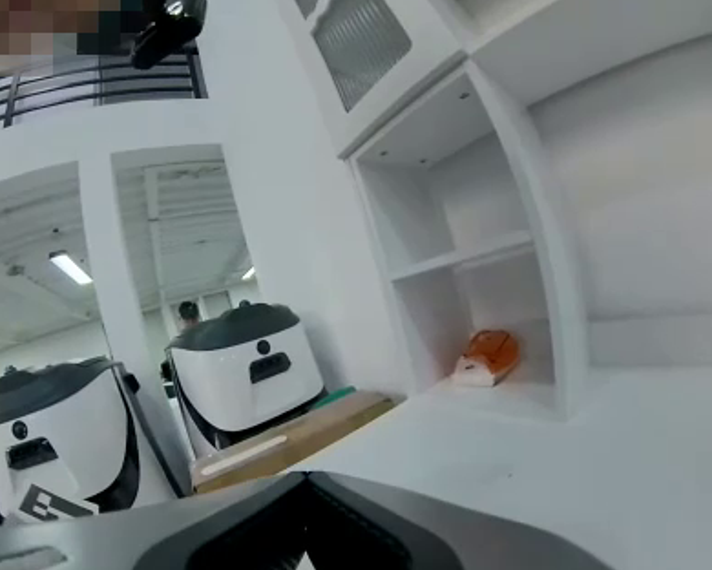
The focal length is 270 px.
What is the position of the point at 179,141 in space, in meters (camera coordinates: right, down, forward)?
(-1.113, -1.005, 1.584)

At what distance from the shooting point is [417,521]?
62mm

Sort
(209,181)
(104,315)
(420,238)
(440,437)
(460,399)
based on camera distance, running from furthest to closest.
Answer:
(209,181), (104,315), (420,238), (460,399), (440,437)

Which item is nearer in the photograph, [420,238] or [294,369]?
[420,238]

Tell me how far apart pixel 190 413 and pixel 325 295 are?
2.258ft

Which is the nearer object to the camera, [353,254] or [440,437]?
[440,437]

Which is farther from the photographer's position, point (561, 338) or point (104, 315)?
point (104, 315)

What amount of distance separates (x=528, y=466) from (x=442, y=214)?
549mm

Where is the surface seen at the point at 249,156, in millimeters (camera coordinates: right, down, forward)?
(-553, -718, 1422)

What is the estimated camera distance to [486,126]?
510 millimetres

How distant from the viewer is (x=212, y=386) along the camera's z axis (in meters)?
0.78

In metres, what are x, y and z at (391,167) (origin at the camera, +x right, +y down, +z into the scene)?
(0.076, -0.247, 0.585)

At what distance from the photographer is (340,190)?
92.6cm

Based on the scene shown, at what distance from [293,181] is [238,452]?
102.2cm

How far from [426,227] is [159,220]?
2980 millimetres

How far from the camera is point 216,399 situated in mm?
767

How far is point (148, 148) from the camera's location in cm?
145.6

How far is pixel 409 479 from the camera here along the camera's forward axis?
0.890 feet

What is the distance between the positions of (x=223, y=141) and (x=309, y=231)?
3.831 ft

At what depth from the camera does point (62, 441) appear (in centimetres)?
41.2

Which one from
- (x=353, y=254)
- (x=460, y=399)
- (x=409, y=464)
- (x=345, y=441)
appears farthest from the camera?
(x=353, y=254)

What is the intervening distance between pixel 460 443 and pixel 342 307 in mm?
747

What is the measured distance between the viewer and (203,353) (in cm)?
79.5
